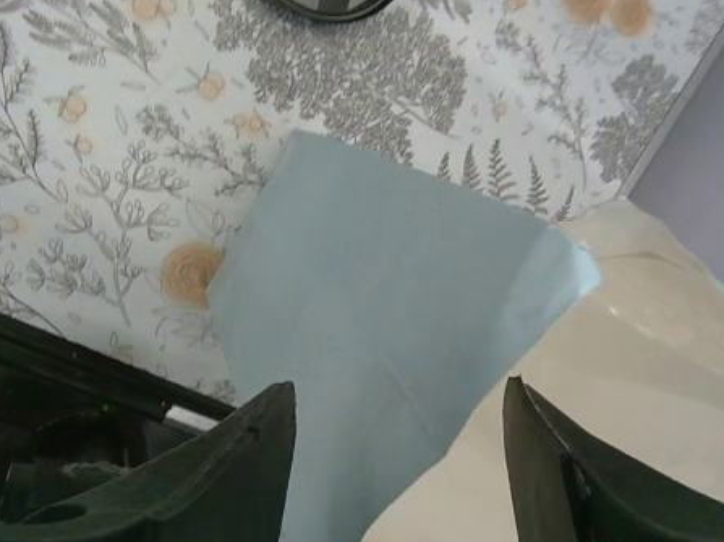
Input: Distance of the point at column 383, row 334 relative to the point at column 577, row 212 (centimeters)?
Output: 30.3 centimetres
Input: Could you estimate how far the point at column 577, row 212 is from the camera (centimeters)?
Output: 45.3 centimetres
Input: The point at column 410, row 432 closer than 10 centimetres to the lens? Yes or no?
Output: No
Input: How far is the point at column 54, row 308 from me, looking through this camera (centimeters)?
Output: 35.4 centimetres
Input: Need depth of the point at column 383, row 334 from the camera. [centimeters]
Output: 19.6 centimetres
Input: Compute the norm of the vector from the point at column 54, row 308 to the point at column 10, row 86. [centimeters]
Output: 11.4 centimetres
